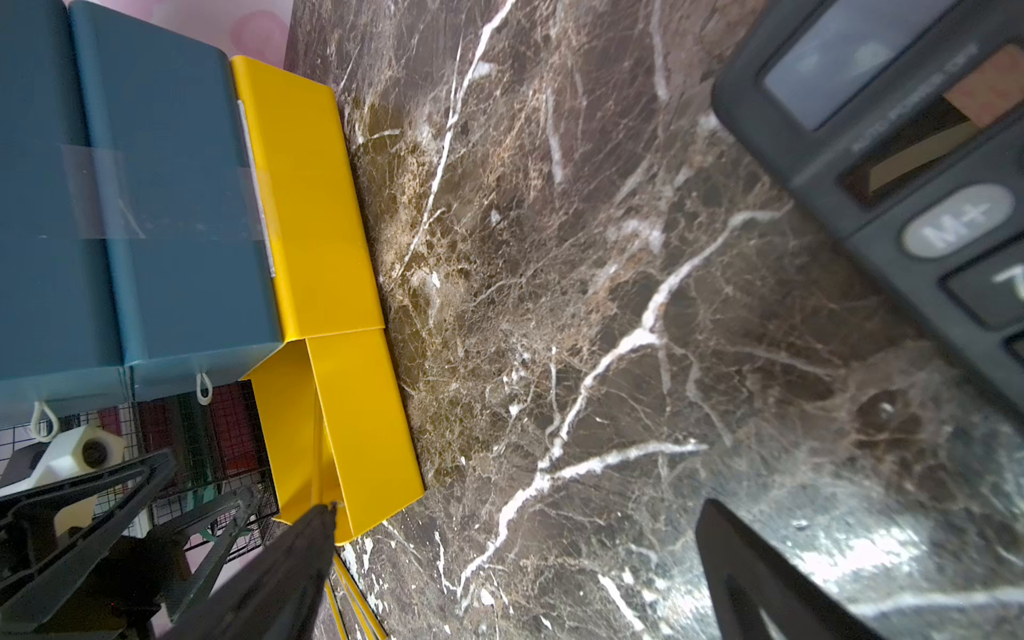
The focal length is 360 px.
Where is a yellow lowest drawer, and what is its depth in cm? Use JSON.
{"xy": [328, 374], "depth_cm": 25.6}
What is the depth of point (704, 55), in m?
0.131
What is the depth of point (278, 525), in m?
0.626
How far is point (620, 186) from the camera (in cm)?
15.6
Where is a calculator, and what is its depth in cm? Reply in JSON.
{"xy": [869, 96], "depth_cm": 8.4}
